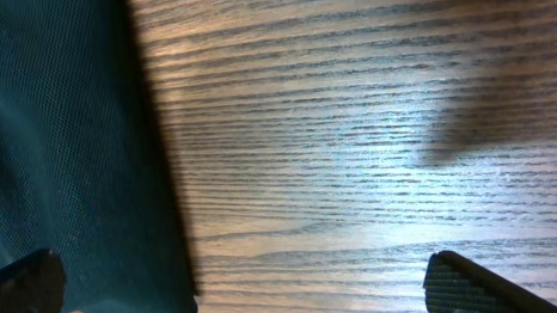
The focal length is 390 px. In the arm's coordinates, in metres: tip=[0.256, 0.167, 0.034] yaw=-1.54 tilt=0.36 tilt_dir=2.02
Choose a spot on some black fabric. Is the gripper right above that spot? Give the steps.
Black fabric: pixel (14, 167)
Where the gripper would land: (287, 165)
Error right in the picture ≈ -0.113 m
Error up in the picture ≈ -0.021 m
Picture right, in the arm's axes = (cos(yaw), sin(yaw)) = (cos(-1.54), sin(-1.54)) = (0.031, -1.000)
Picture up, in the arm's axes = (-sin(yaw), cos(yaw)) = (1.000, 0.031)
Move = error right × picture right + error up × picture up = -0.113 × (0.031, -1.000) + (-0.021) × (1.000, 0.031) = (-0.025, 0.112) m
Goal = tip + move = (0.256, 0.167) + (-0.025, 0.112) = (0.231, 0.279) m
Distance to move = √((-0.025)² + 0.112²) = 0.115 m
Lined up (within 0.02 m)? 0.115 ≥ 0.02, so no
